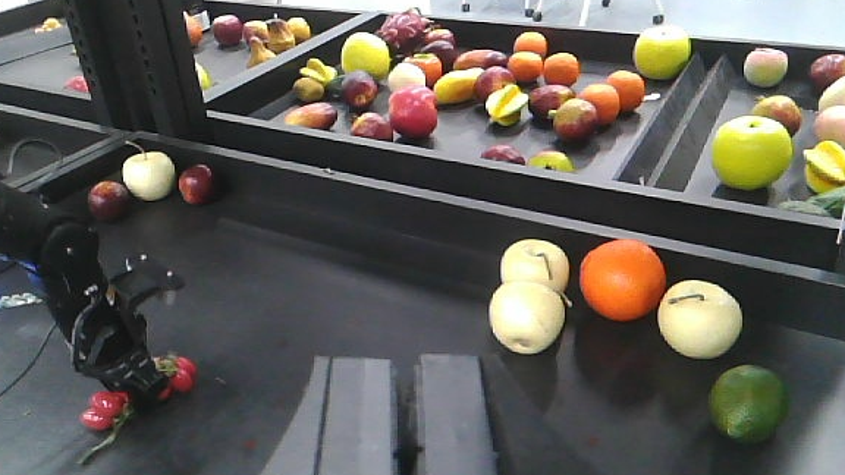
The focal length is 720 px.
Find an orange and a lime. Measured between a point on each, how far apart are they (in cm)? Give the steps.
Orange: at (622, 279), depth ≈ 80.0 cm
Lime: at (748, 400), depth ≈ 65.6 cm
Difference in the image plane ≈ 11.8 cm
Depth difference = 80.0 − 65.6 = 14.4 cm
Distance = √(difference in the image plane² + depth difference²) = √(11.8² + 14.4²) = 18.6 cm
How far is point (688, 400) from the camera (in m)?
0.73
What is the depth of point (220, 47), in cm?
192.7
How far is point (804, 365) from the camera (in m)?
0.77
